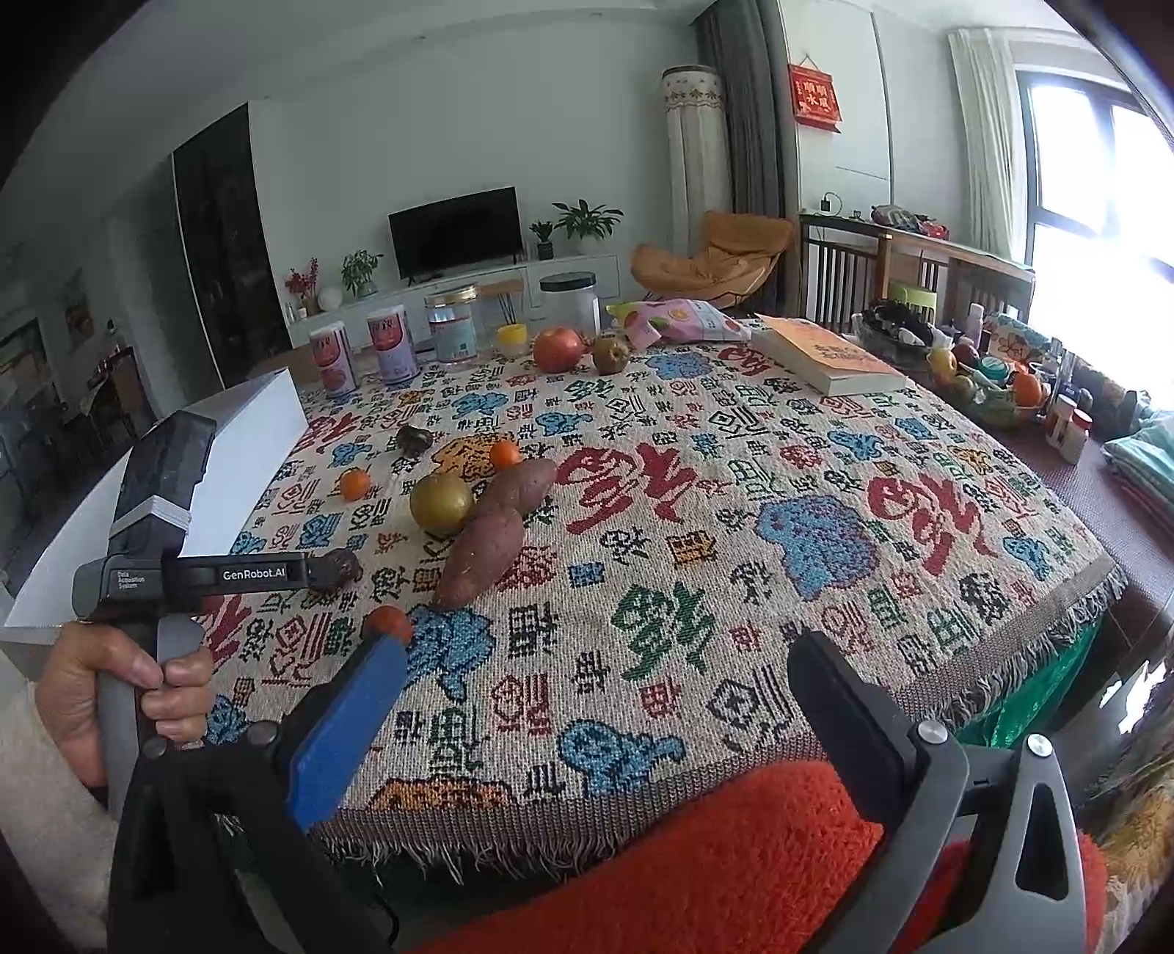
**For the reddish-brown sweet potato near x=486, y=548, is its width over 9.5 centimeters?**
No

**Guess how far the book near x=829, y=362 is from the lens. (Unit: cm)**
48.7 centimeters

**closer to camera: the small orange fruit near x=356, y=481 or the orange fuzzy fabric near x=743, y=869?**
The orange fuzzy fabric

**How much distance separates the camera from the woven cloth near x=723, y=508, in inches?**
13.5 inches

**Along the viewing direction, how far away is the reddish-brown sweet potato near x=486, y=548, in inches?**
11.3 inches

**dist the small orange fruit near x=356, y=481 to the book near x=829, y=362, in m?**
0.552 meters

